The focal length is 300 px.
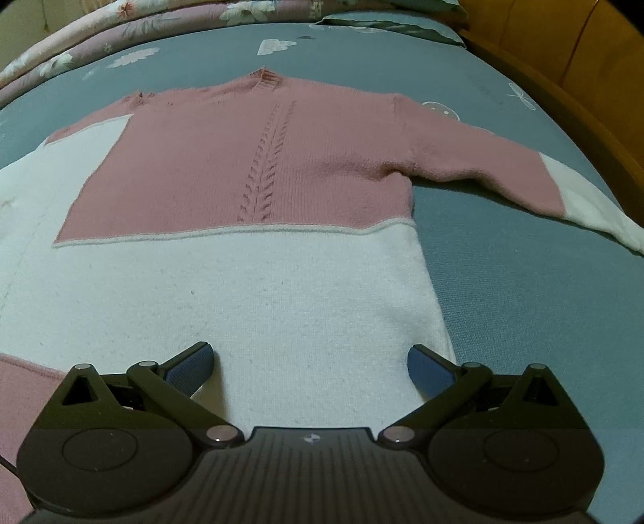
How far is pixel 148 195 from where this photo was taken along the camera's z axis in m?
0.231

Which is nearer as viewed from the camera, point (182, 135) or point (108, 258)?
point (108, 258)

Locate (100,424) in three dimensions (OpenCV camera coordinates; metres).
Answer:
(-0.046, 0.033, 0.049)

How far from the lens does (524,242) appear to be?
215 mm

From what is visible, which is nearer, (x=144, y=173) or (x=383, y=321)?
(x=383, y=321)

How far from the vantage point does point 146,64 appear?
47.4cm

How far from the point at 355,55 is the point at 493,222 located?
16.52 inches

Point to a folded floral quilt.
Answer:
[120, 24]

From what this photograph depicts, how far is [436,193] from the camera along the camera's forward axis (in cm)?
24.1

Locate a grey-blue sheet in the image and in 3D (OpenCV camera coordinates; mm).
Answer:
(523, 290), at (169, 12, 190)

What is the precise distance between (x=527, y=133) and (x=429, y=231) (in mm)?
332

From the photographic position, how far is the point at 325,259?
0.645 ft

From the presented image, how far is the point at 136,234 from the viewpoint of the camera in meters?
0.211

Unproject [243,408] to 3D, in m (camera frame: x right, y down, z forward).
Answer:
(-0.033, 0.070, 0.145)

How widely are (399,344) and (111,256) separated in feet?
0.710

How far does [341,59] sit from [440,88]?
0.178 metres

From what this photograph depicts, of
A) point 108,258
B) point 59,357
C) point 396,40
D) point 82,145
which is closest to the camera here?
point 59,357

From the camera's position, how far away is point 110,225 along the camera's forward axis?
0.711 feet

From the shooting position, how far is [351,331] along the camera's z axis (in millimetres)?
169
